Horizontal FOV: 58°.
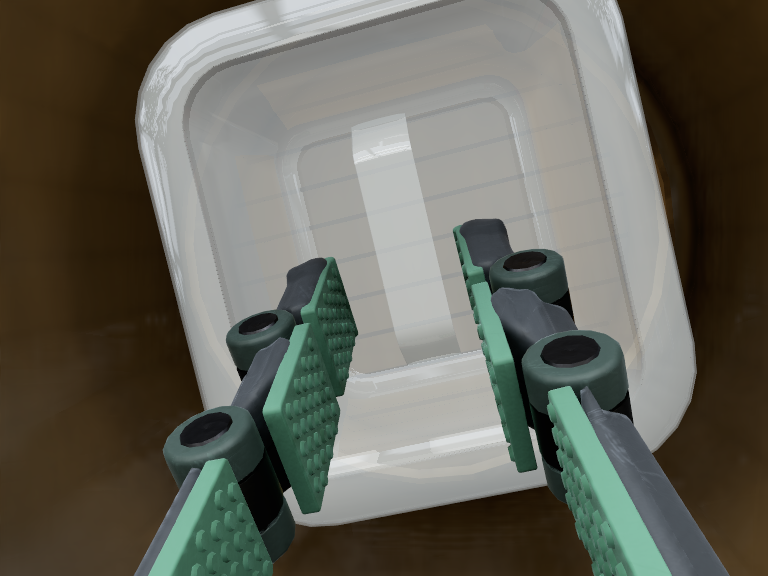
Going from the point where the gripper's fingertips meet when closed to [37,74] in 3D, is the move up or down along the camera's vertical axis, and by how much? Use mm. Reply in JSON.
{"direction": "up", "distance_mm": 80}

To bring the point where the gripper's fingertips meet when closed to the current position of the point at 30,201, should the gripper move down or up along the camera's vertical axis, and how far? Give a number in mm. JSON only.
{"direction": "up", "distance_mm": 38}

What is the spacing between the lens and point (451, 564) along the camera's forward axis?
0.983 ft

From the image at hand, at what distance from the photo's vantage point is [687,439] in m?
0.291

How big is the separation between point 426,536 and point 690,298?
18.3 cm

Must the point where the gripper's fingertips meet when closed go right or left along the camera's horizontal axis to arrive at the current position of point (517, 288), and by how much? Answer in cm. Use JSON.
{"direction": "right", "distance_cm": 2.2}

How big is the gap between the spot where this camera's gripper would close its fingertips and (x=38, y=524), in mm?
136

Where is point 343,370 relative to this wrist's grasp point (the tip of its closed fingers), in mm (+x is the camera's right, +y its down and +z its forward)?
(-15, 14, 0)

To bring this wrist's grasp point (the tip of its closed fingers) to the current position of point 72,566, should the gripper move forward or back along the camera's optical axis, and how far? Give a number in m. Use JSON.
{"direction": "forward", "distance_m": 0.041}

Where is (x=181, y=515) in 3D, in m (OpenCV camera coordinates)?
(-0.029, 0.033, 0.099)

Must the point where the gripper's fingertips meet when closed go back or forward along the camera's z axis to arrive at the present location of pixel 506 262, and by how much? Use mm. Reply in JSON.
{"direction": "back", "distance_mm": 22}

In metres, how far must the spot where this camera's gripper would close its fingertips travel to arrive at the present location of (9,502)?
0.136

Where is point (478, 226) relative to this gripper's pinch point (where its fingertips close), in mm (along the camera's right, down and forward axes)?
(19, -22, 3)

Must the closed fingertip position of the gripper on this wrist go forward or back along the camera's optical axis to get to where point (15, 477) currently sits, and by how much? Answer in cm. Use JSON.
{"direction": "forward", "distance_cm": 4.5}

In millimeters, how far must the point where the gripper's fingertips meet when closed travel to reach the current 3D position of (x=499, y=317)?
44

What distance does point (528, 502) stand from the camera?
34.6cm

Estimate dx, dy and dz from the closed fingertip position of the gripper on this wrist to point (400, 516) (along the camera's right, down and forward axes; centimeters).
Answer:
(0.4, 11.0, 18.2)

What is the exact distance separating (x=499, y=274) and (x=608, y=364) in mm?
44

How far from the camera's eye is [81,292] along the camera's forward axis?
11.28 inches

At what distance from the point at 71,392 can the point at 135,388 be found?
44 mm
